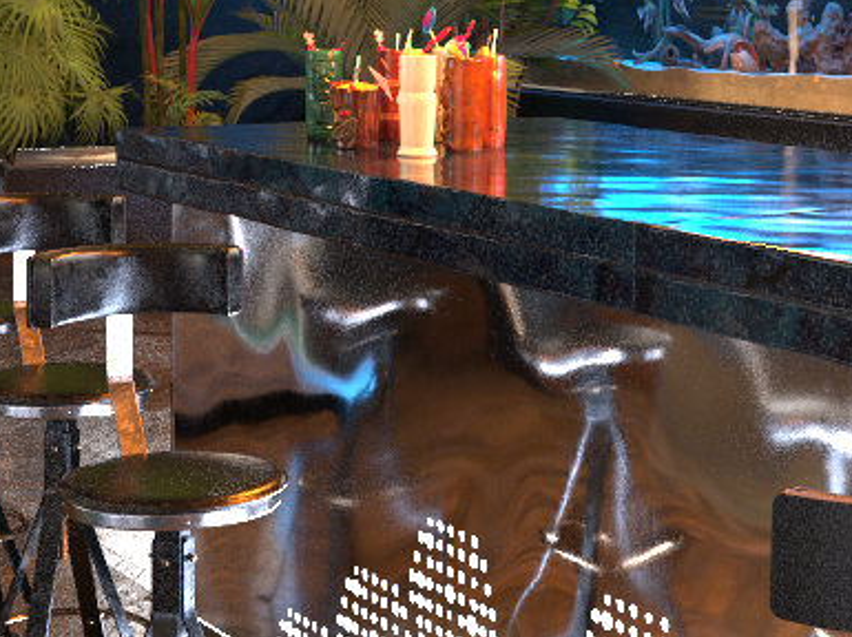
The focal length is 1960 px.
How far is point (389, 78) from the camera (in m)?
4.31
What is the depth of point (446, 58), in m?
4.28
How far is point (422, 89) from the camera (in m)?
3.96
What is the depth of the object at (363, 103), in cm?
416.5
